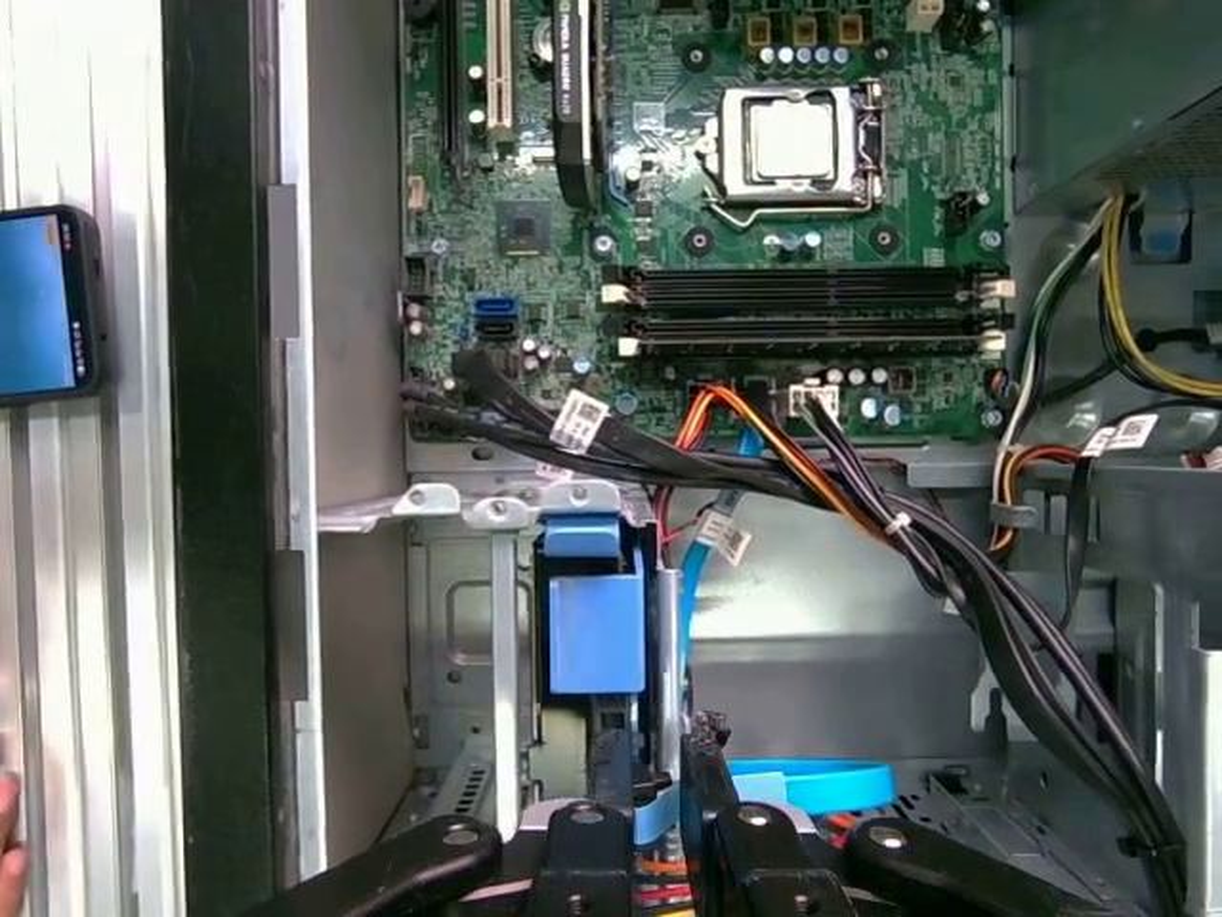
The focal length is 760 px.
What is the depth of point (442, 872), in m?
0.096
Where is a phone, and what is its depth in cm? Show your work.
Position in the image: (39, 306)
Endpoints: (54, 205), (54, 398)
Apparent size = 398 - 205 = 193 px
Physical size ≈ 8.0 cm
Distance from the camera = focal length × physical size / apparent size = 760 × 8.0 / 193 = 31.5 cm
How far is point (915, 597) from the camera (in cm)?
32.7
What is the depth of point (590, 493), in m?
0.167
